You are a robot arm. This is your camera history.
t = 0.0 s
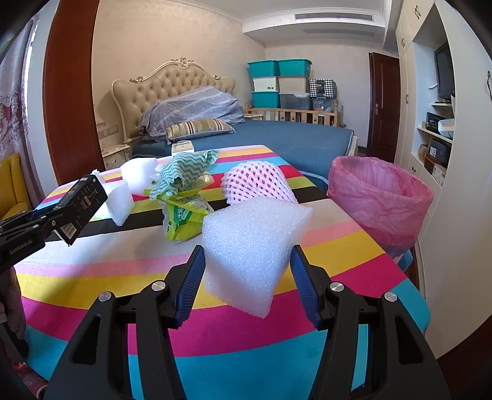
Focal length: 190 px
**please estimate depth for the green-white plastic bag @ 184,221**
8.1 inches.

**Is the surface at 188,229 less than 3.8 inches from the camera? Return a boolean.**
False

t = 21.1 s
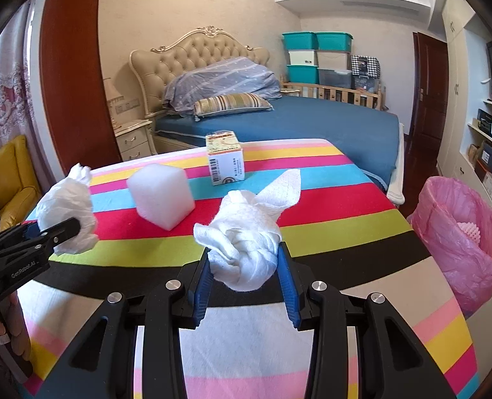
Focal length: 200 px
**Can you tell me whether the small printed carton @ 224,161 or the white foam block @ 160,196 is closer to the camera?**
The white foam block.

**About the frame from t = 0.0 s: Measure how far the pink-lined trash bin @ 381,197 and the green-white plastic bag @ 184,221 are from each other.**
10.7 inches.

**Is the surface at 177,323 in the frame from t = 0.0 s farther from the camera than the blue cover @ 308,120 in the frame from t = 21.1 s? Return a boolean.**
False

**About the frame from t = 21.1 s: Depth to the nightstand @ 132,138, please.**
55.7 inches.

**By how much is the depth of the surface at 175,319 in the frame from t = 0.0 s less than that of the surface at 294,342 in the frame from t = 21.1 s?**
2.1 inches.

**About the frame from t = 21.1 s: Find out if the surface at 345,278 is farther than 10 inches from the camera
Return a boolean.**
False

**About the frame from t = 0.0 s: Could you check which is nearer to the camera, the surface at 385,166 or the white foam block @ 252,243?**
The white foam block @ 252,243.

